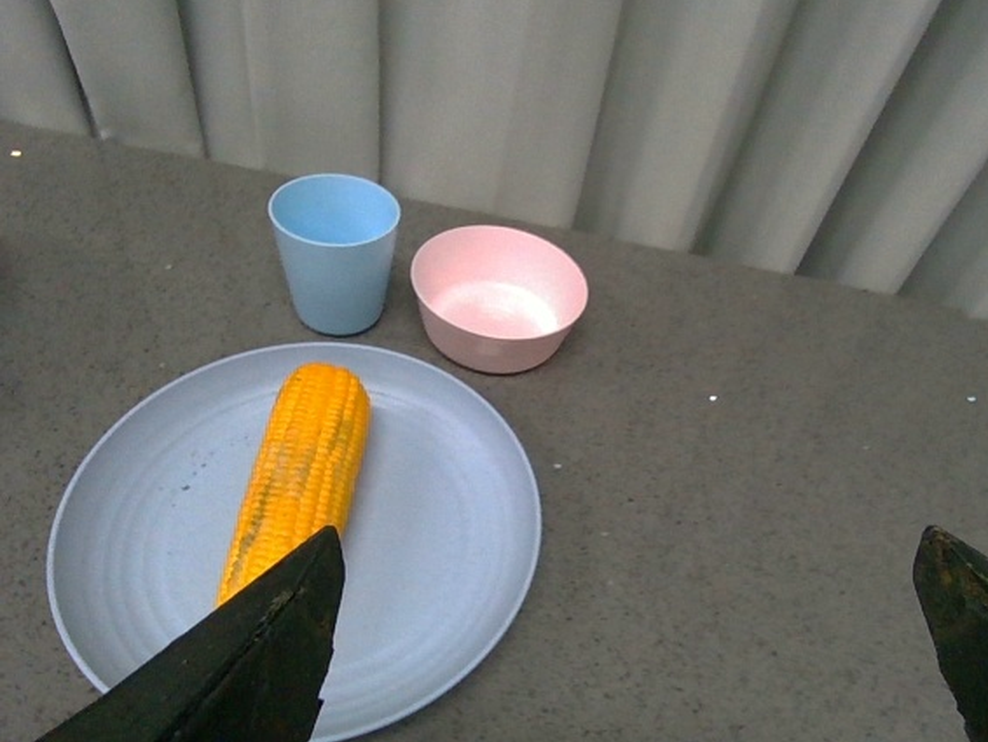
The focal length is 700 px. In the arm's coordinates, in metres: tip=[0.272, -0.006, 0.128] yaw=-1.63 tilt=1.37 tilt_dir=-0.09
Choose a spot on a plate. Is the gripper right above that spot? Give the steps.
Plate: pixel (439, 538)
Where the gripper would land: below the picture
Offset right in the picture ≈ -0.031 m
Offset up in the picture ≈ 0.161 m
Picture right, in the arm's axes = (cos(yaw), sin(yaw)) = (cos(-1.63), sin(-1.63)) = (-0.059, -0.998)
Picture up, in the arm's axes = (-sin(yaw), cos(yaw)) = (0.998, -0.059)
Move = offset right × picture right + offset up × picture up = -0.031 × (-0.059, -0.998) + 0.161 × (0.998, -0.059) = (0.163, 0.021) m
New position = tip + move = (0.272, -0.006) + (0.163, 0.021) = (0.435, 0.015) m
Distance to move = √(0.163² + 0.021²) = 0.164 m
Lined up (within 0.02 m)? 0.164 ≥ 0.02, so no
